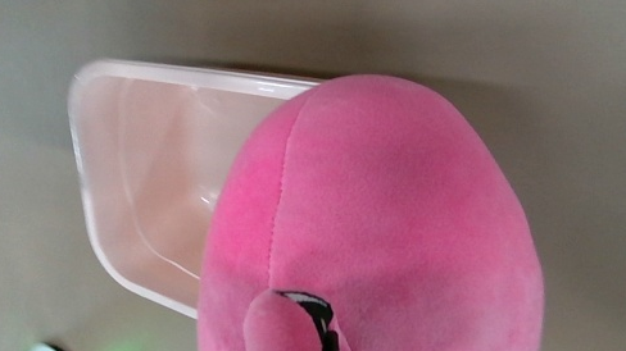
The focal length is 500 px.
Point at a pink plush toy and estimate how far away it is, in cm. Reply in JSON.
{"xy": [366, 200], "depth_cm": 16.6}
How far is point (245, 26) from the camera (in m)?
0.502
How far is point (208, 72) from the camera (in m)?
0.387
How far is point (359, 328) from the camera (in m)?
0.148
